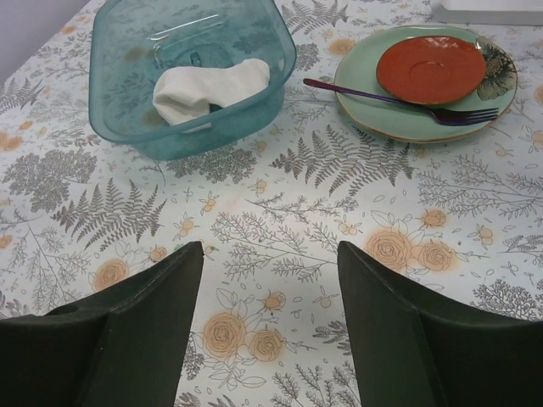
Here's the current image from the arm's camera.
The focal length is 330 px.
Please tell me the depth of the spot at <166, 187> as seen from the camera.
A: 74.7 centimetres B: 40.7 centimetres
B: 40.7 centimetres

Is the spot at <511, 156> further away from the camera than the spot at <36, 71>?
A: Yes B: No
B: No

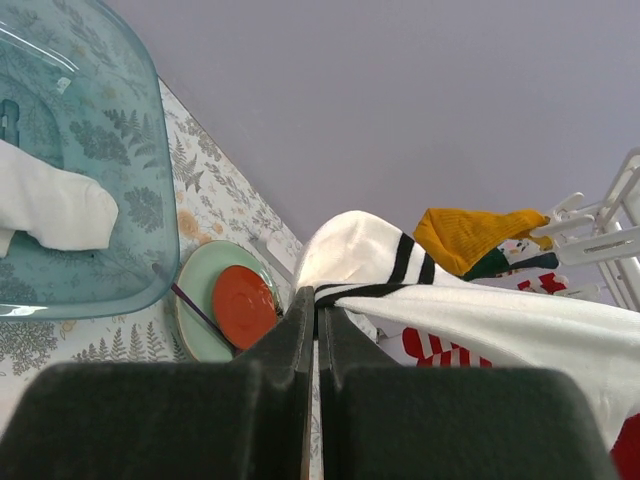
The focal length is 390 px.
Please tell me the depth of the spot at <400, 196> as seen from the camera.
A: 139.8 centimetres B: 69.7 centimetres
B: 69.7 centimetres

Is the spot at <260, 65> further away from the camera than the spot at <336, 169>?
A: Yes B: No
B: No

